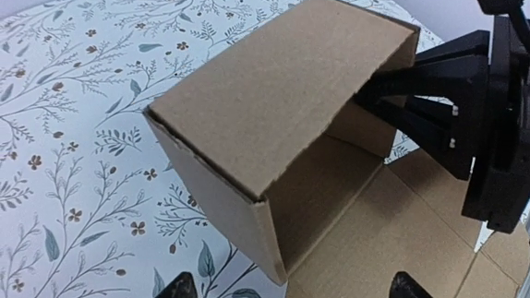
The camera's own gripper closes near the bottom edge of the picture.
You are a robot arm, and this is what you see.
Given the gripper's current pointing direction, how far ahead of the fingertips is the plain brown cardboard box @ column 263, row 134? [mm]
About 27 millimetres

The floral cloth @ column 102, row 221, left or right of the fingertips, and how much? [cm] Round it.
Left by 17 centimetres

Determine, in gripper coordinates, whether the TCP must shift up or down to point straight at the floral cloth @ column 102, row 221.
Down

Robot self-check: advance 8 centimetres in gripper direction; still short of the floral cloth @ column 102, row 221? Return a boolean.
True

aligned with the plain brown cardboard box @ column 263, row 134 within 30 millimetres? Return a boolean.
False

